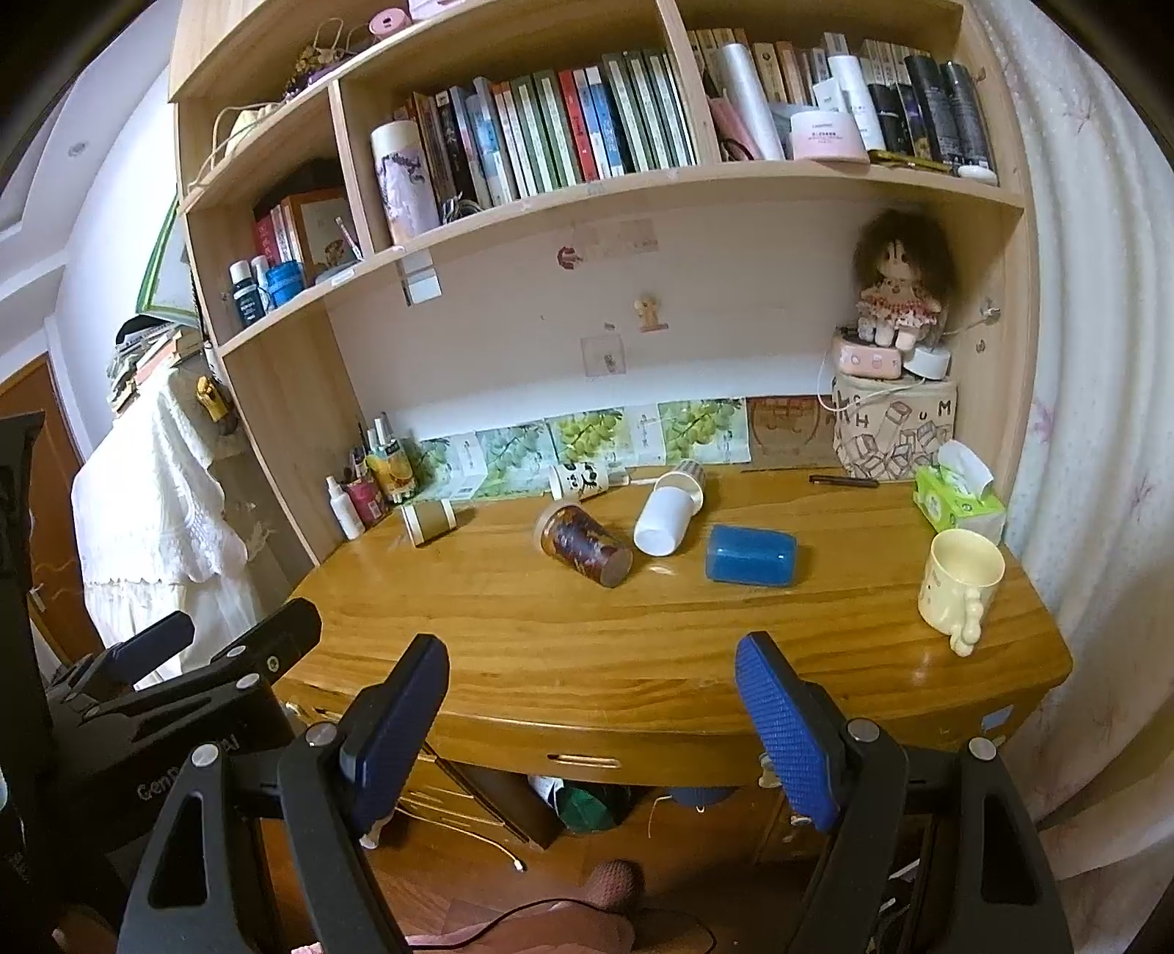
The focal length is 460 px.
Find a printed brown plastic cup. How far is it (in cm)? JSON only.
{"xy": [569, 534], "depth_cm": 55.3}
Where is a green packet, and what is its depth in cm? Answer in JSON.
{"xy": [943, 498], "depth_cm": 44.7}
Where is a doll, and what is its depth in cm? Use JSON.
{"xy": [902, 263], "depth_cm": 45.0}
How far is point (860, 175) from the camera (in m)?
0.279
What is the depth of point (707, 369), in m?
0.709
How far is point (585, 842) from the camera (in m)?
0.861
